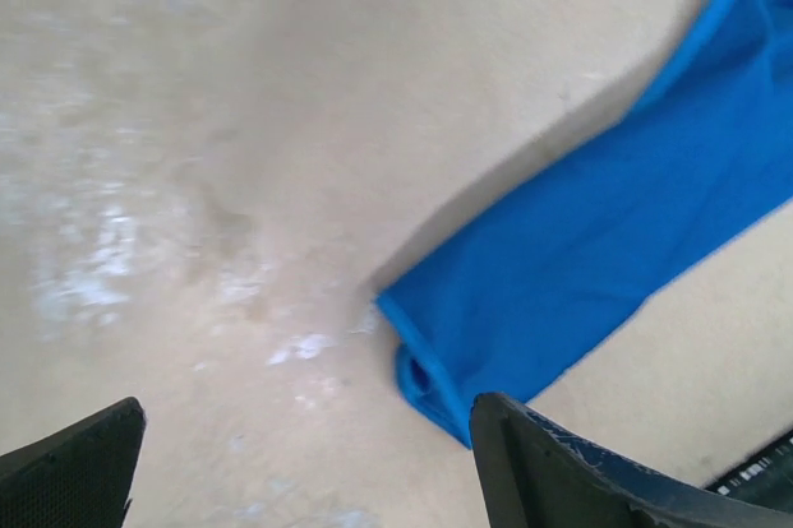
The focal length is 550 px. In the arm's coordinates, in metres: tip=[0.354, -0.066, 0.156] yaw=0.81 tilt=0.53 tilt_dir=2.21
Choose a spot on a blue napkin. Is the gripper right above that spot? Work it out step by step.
Blue napkin: pixel (751, 117)
Where the gripper would land: (298, 274)
Offset right in the picture ≈ 0.204 m
Offset up in the picture ≈ 0.080 m
Picture right, in the arm's axes = (cos(yaw), sin(yaw)) = (cos(0.81), sin(0.81)) = (0.689, 0.724)
Picture up, in the arm's axes = (-sin(yaw), cos(yaw)) = (-0.724, 0.689)
Move = offset right × picture right + offset up × picture up = 0.204 × (0.689, 0.724) + 0.080 × (-0.724, 0.689) = (0.083, 0.203) m
Goal = tip + move = (0.354, -0.066) + (0.083, 0.203) = (0.437, 0.137) m
Distance to move = √(0.083² + 0.203²) = 0.219 m
Lined up (within 0.02 m)? 0.219 ≥ 0.02, so no
